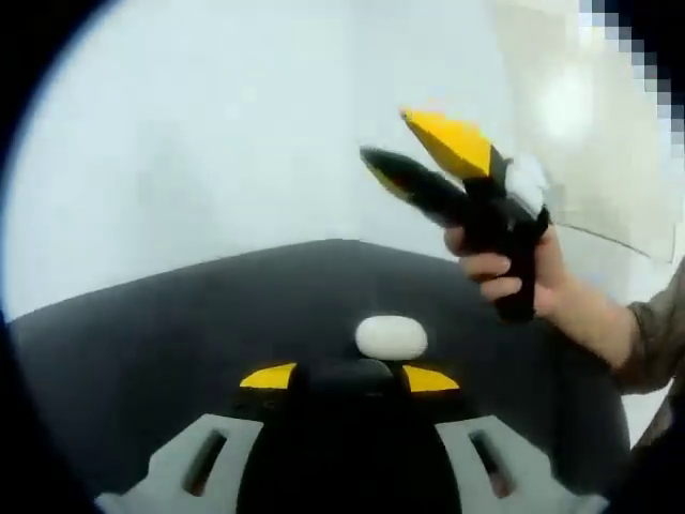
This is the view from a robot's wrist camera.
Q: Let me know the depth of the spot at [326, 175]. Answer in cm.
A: It's roughly 62.5 cm from the lens.
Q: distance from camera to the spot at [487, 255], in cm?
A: 14.9 cm.
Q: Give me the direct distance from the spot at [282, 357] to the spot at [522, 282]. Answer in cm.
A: Roughly 20.9 cm.
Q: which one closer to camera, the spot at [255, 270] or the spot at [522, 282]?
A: The closer one is the spot at [522, 282].
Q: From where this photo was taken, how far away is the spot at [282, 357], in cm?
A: Roughly 18.0 cm.
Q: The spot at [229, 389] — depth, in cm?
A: Roughly 13.5 cm from the viewpoint.
